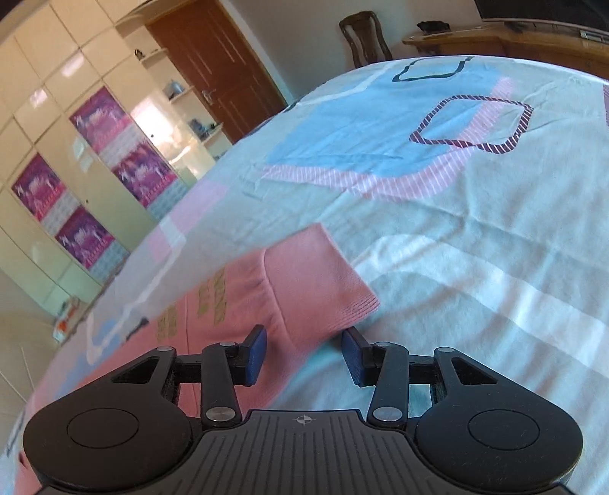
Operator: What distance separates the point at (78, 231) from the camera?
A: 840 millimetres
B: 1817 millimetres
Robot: B
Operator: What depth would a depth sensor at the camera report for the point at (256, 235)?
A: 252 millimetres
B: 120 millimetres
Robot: A
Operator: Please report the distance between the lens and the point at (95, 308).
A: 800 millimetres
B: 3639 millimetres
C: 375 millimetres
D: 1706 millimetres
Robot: C
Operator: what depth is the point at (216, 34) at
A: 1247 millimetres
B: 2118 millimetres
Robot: B
